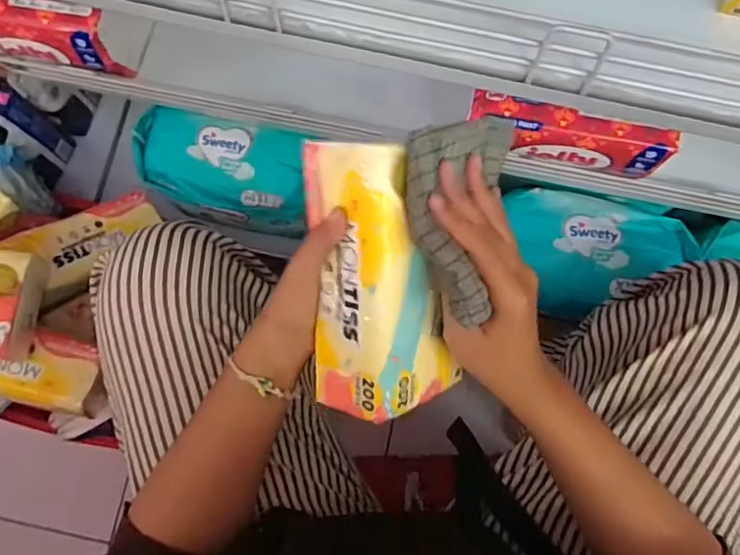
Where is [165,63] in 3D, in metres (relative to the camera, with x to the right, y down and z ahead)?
(-0.233, -0.245, 0.636)

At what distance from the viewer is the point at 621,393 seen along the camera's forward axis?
48.2 cm

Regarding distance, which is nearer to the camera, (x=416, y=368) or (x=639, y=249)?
(x=416, y=368)

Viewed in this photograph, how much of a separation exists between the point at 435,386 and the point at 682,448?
0.21 metres

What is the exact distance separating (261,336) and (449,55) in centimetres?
24.9

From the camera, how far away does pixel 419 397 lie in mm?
410

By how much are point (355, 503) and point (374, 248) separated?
0.958ft

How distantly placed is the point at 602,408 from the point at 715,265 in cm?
15.5

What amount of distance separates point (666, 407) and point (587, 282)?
20.5 centimetres

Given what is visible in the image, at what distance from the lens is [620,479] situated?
0.41m

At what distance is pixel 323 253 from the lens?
38.4 centimetres

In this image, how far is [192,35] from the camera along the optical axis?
0.62 m

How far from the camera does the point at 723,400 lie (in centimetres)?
44.4

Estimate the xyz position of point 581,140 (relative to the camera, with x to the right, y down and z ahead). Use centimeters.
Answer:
(19.3, -12.4, 50.6)

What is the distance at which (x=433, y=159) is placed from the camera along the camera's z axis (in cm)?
34.9

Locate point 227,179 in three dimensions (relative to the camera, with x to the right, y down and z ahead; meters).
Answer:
(-0.174, -0.121, 0.692)

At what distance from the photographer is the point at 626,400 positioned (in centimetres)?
47.7

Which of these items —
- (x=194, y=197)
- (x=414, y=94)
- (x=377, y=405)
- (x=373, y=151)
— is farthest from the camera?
(x=194, y=197)

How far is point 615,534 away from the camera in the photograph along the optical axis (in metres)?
0.41

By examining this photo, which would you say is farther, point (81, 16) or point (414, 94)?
point (414, 94)

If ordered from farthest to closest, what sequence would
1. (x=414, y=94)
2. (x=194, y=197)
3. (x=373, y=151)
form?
(x=194, y=197) > (x=414, y=94) > (x=373, y=151)

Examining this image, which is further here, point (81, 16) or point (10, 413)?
point (10, 413)

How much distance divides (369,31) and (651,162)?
287mm
